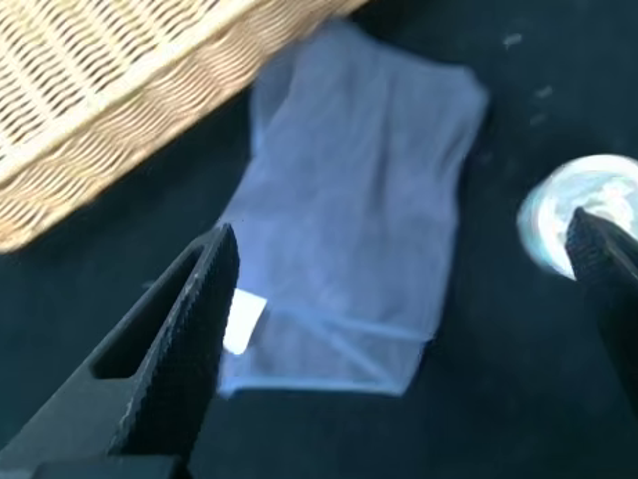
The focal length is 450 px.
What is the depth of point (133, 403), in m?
0.072
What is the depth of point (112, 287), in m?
0.273
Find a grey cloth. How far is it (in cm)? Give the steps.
Pixel: (367, 112)
Endpoints: (304, 389), (378, 43)
Size in pixels = √((378 − 304)² + (389 − 43)²) = 354 px
Physical size ≈ 20.4 cm
Distance = focal length × physical size / size in pixels = 450 × 20.4 / 354 = 25.9 cm
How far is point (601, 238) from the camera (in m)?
0.100
